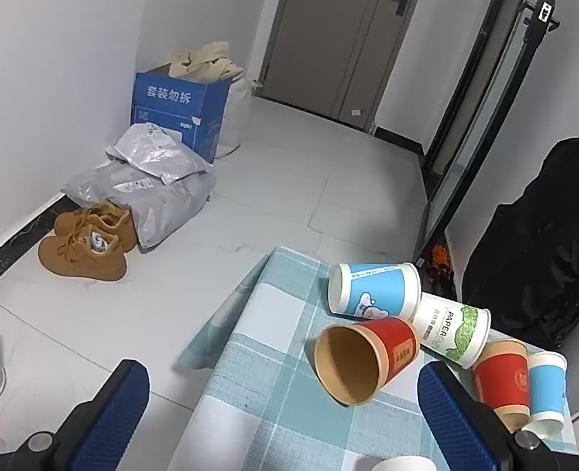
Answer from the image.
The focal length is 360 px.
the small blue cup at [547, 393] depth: 277 millimetres
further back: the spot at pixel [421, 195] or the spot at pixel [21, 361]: the spot at pixel [421, 195]
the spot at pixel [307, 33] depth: 2134 millimetres
